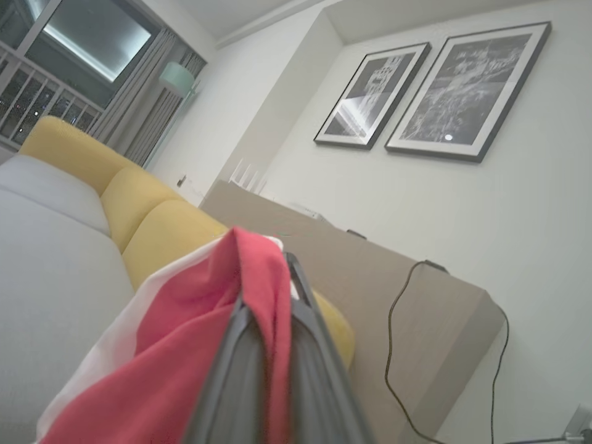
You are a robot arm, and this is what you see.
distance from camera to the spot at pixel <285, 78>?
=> About 180.9 centimetres.
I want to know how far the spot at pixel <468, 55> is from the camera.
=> Looks like 129.8 centimetres.
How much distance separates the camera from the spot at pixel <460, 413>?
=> Estimated at 78.6 centimetres.
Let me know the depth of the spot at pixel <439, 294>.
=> Roughly 71.1 centimetres.
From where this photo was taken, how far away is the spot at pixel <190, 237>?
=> Its depth is about 96.0 centimetres.
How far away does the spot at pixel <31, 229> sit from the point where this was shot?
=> Roughly 84.3 centimetres from the viewpoint.
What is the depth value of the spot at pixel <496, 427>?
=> Around 75.4 centimetres.
